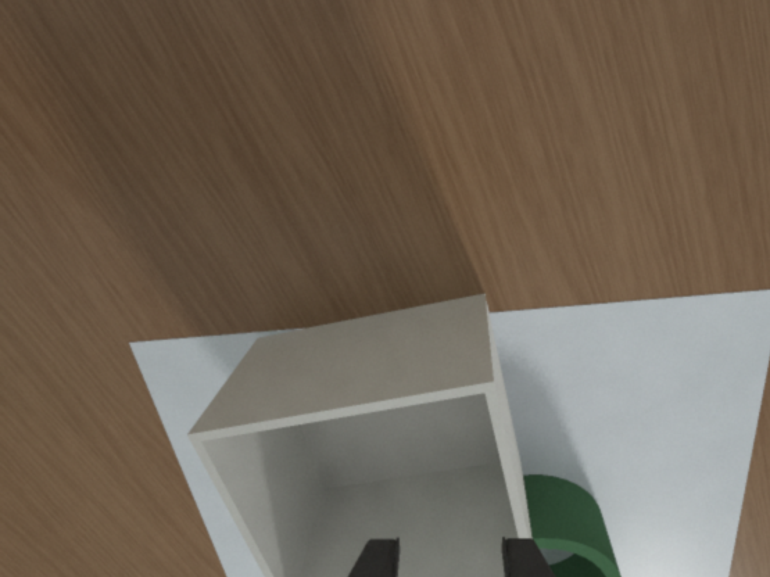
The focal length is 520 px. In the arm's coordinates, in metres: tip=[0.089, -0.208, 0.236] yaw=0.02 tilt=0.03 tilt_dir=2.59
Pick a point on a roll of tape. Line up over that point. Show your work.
Roll of tape: at (565, 529)
Spot straight below the gripper: (456, 280)
Error right in the image ~ 0.060 m
Error up in the image ~ -0.131 m
Image right, in the arm's axes = (cos(yaw), sin(yaw)) = (cos(0.02), sin(0.02)) = (1.000, 0.020)
Image up, in the arm's axes = (-sin(yaw), cos(yaw)) = (-0.020, 1.000)
Move = error right * image right + error up * image up = 0.060 * (1.000, 0.020) + (-0.131) * (-0.020, 1.000) = (0.063, -0.130) m
Target = tip + move = (0.089, -0.208) + (0.063, -0.130) = (0.152, -0.338) m
Length of the move = sqrt(0.063**2 + (-0.130)**2) = 0.144 m
Lined up already (within 0.02 m)? 0.144 >= 0.02, so no
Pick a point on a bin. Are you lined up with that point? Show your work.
Bin: at (372, 458)
Spot straight below the gripper: (456, 280)
Error right in the image ~ -0.051 m
Error up in the image ~ -0.116 m
Image right, in the arm's axes = (cos(yaw), sin(yaw)) = (cos(0.02), sin(0.02)) = (1.000, 0.020)
Image up, in the arm's axes = (-sin(yaw), cos(yaw)) = (-0.020, 1.000)
Move = error right * image right + error up * image up = -0.051 * (1.000, 0.020) + (-0.116) * (-0.020, 1.000) = (-0.049, -0.117) m
Target = tip + move = (0.089, -0.208) + (-0.049, -0.117) = (0.040, -0.325) m
Length of the move = sqrt((-0.049)**2 + (-0.117)**2) = 0.127 m
Lined up (within 0.02 m)? 0.127 >= 0.02, so no
